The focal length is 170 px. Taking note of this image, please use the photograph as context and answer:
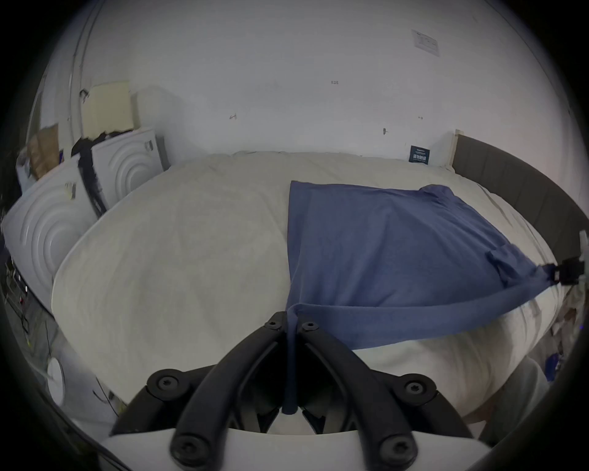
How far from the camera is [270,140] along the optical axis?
1007 millimetres

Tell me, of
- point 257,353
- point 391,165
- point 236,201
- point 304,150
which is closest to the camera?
point 257,353

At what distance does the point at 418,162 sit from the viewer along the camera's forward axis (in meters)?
0.982

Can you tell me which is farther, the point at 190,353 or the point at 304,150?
the point at 304,150

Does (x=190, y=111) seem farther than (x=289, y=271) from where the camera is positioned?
Yes

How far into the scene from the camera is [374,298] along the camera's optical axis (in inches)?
7.40

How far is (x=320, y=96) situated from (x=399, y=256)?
3.416ft

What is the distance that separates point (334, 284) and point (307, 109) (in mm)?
1064

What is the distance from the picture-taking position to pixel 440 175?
71.3cm

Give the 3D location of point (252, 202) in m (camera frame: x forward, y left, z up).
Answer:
(0.410, 0.101, 0.082)

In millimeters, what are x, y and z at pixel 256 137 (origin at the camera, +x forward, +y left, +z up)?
(997, 244, 636)

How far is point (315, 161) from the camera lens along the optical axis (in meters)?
0.756

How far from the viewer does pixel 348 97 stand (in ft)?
2.625

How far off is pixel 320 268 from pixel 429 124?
1.346m

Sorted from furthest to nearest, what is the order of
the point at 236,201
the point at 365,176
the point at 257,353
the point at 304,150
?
the point at 304,150
the point at 365,176
the point at 236,201
the point at 257,353

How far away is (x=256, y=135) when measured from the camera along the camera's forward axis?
98.6cm

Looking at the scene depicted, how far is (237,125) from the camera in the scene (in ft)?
3.100

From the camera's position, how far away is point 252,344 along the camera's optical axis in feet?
0.227

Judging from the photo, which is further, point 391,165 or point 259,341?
point 391,165

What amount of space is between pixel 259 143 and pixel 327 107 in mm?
489

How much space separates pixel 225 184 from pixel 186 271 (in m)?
0.359

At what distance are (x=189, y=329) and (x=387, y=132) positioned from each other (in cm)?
130.2

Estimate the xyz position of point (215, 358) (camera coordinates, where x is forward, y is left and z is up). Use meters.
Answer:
(0.147, 0.086, -0.133)
